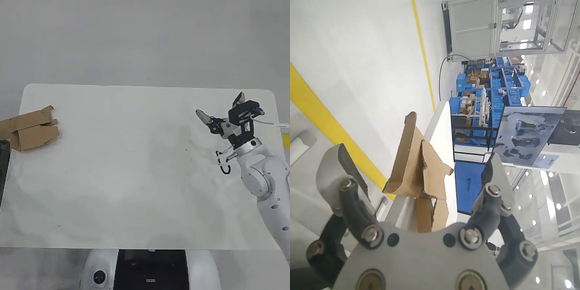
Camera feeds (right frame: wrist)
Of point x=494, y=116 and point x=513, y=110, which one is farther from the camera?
Point x=494, y=116
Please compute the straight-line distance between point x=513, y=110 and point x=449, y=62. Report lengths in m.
1.67 metres
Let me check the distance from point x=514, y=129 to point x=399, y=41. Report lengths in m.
2.10 metres
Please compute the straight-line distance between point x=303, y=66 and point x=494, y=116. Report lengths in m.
3.32 metres
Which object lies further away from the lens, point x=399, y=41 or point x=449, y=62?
Point x=449, y=62
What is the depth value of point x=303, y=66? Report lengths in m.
0.45 metres
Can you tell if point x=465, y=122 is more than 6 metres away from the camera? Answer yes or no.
No
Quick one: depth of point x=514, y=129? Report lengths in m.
2.25 metres
